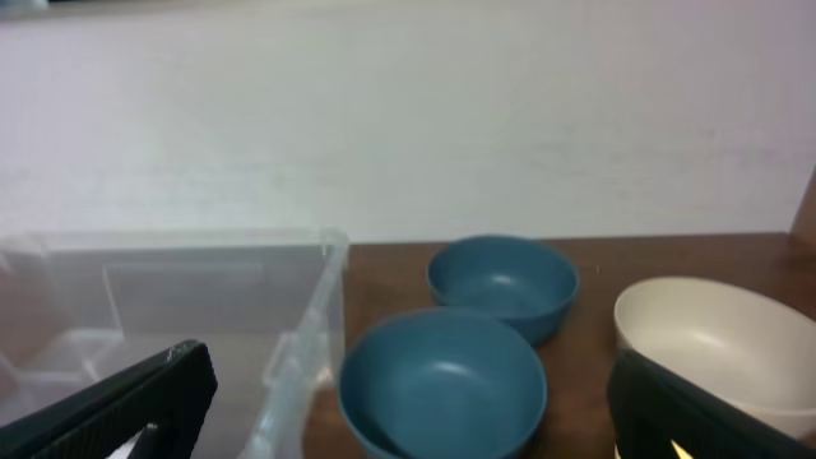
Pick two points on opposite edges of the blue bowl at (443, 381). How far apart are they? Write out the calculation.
Actual size: about 16.5 cm
Edge pixels: (339, 384), (546, 384)
Apparent size = 546 - 339 = 207 px
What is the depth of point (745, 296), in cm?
39.5
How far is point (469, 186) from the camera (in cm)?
62.0
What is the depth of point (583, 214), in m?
0.631
